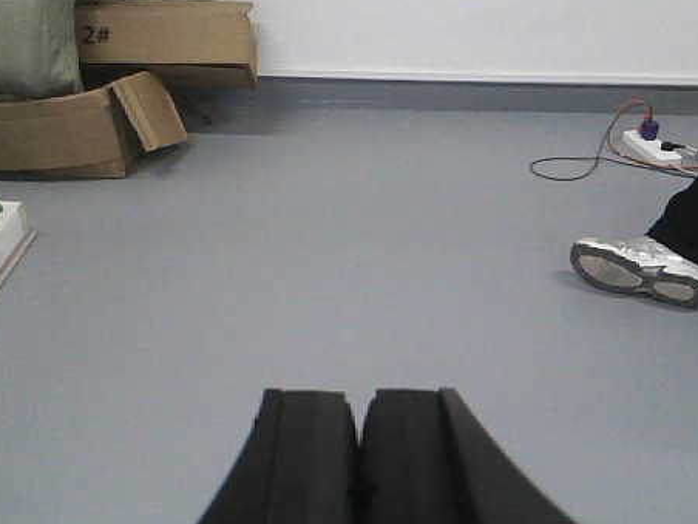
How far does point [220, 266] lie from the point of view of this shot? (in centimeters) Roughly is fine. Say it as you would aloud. One hundred seventy-seven centimetres
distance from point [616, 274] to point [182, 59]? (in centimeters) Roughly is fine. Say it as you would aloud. One hundred thirty-three centimetres
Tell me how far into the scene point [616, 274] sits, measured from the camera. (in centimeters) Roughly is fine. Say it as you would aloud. One hundred sixty-seven centimetres
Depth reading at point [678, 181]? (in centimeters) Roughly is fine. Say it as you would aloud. Two hundred seventeen centimetres
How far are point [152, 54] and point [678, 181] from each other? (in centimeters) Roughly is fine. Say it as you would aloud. One hundred fifty-four centimetres
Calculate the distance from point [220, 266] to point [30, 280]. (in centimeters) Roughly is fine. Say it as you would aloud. Forty-two centimetres
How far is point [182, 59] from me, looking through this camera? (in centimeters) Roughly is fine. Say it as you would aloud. Two hundred nineteen centimetres
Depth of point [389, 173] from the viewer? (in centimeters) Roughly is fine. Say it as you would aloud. Two hundred twenty centimetres
